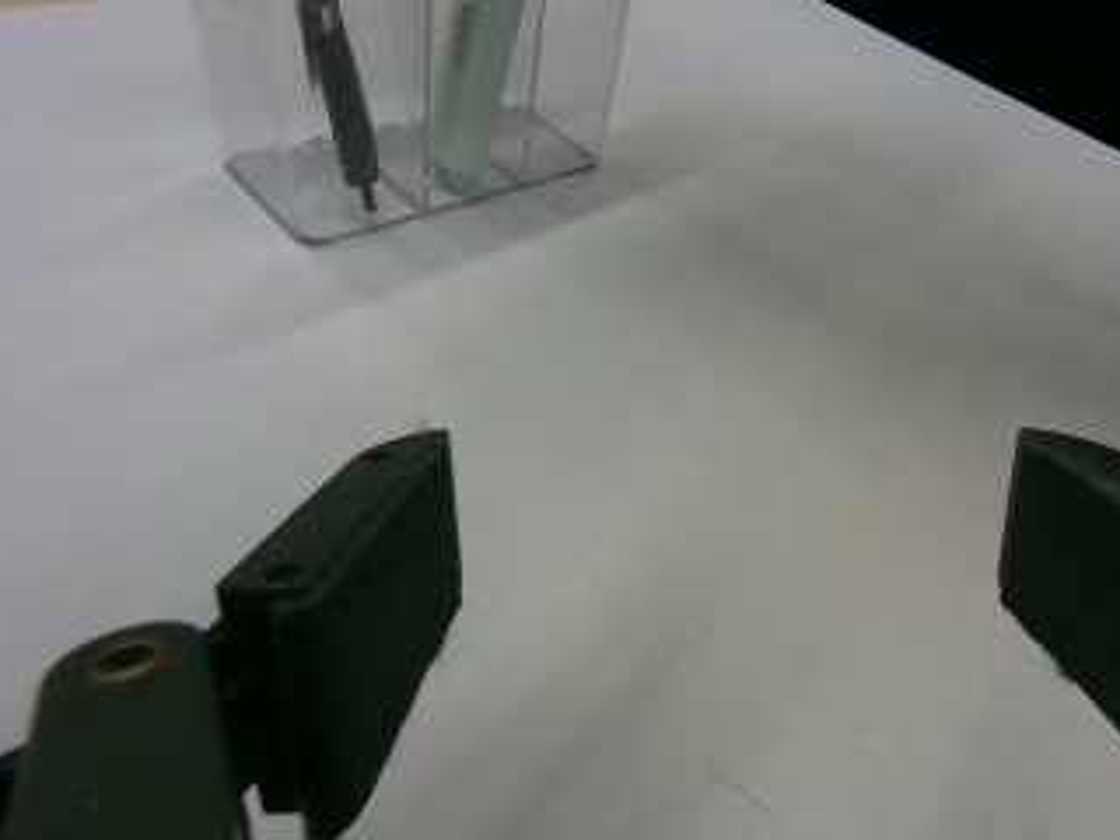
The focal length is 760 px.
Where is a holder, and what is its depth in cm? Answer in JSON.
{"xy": [400, 106], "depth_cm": 22.4}
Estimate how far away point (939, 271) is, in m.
0.316
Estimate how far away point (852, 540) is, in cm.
20.3
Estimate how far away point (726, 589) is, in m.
0.184
